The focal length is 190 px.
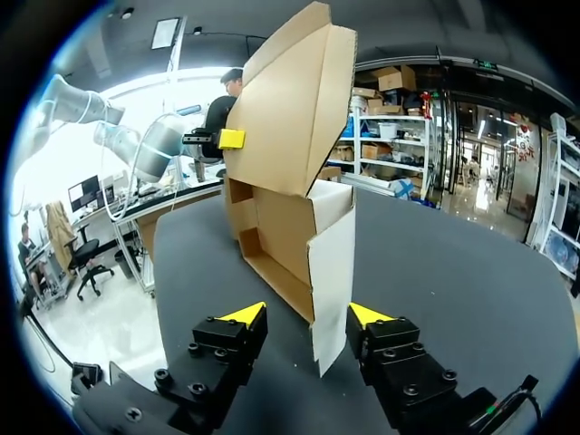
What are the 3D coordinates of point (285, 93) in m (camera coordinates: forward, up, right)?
(0.126, 0.114, -0.016)

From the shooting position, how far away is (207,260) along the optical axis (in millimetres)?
303

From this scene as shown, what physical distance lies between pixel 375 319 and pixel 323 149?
0.095 meters

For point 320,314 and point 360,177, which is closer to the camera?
point 320,314

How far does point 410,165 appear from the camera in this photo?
221.4 centimetres

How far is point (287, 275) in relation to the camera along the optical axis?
26.1 cm

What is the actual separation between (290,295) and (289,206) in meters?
0.108

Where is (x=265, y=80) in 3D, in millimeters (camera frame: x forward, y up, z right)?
(150, 160, -40)

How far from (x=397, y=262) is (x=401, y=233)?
116 millimetres

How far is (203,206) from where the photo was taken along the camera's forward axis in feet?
2.008

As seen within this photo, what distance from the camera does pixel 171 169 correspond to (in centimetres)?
122.0

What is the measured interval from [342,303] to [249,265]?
0.201 m

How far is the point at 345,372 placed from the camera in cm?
13.1

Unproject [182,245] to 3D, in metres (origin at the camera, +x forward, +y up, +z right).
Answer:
(0.357, -0.027, -0.267)

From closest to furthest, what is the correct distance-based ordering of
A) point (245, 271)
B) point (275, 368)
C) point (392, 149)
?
point (275, 368)
point (245, 271)
point (392, 149)

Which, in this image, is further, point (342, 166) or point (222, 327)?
point (342, 166)

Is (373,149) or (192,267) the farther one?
(373,149)

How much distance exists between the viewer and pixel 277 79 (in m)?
0.133

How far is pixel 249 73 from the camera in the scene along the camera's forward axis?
0.185 m

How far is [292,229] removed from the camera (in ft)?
0.743

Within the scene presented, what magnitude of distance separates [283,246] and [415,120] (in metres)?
2.774

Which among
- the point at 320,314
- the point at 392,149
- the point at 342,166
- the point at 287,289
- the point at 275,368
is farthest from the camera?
the point at 342,166

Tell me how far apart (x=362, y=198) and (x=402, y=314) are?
47.3 centimetres
